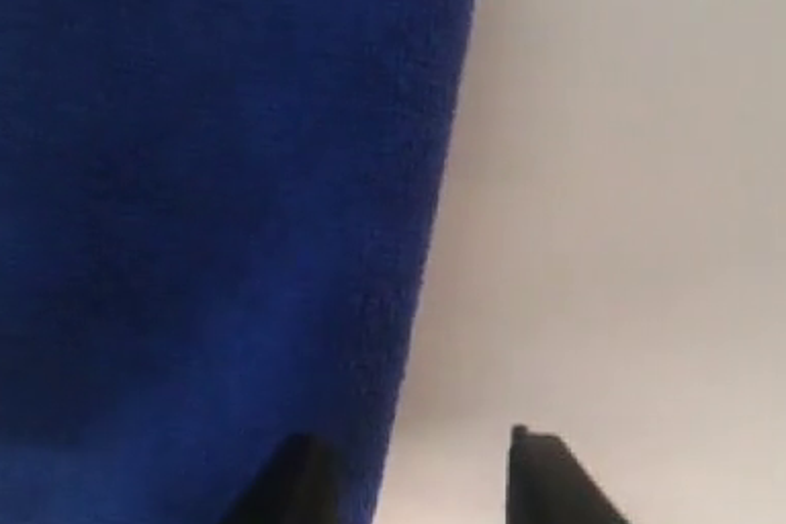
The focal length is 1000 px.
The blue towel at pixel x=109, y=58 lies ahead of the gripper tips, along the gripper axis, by 3.0 centimeters.
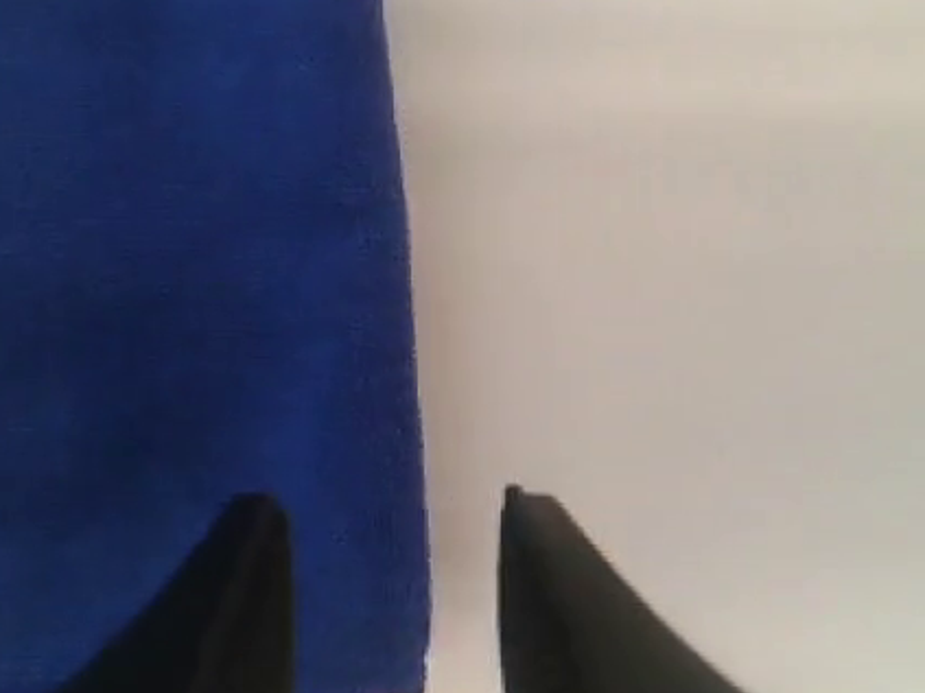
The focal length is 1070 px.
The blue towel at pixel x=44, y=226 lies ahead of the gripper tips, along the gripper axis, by 5.7 centimeters.
